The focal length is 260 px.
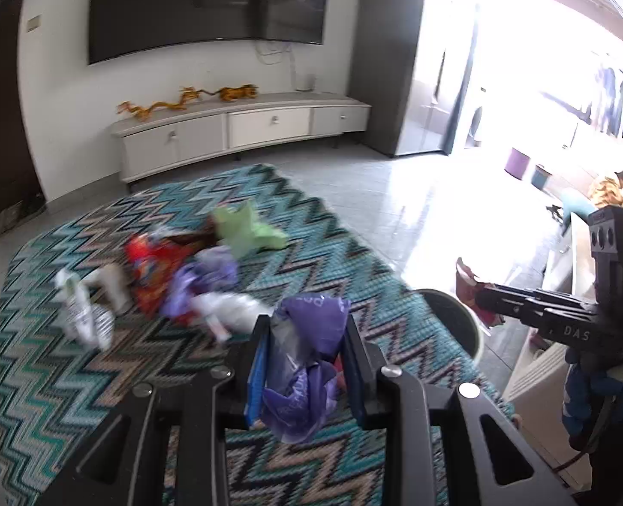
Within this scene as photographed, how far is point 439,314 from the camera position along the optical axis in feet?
2.00

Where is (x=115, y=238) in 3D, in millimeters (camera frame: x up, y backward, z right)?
(21, -313, -290)

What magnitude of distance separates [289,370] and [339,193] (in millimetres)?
1401

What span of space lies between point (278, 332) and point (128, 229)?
0.36m

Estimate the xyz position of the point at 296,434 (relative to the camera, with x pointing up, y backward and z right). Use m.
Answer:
(-0.068, -0.082, -0.005)

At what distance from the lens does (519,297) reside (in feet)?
0.51

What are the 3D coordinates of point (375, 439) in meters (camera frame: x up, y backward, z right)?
(-0.156, -0.175, 0.054)

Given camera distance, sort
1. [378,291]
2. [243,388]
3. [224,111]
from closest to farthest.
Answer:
[243,388]
[378,291]
[224,111]

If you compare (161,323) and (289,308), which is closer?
(289,308)

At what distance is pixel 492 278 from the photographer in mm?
1054

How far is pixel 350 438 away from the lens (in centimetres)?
17.6

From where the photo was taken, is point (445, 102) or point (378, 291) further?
point (445, 102)

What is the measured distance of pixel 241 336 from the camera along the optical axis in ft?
0.78

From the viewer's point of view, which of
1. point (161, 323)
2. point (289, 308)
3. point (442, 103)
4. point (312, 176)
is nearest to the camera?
point (289, 308)

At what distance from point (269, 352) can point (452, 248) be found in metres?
1.31

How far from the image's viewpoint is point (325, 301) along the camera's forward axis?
4.12 inches

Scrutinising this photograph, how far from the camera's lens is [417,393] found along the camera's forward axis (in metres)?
0.06

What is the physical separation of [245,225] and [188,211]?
14.5 centimetres

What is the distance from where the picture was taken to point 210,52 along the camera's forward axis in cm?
115.5

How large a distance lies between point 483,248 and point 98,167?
7.486 ft

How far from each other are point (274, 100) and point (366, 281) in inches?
60.22

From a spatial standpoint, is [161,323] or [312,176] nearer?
[161,323]

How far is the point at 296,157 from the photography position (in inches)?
67.91
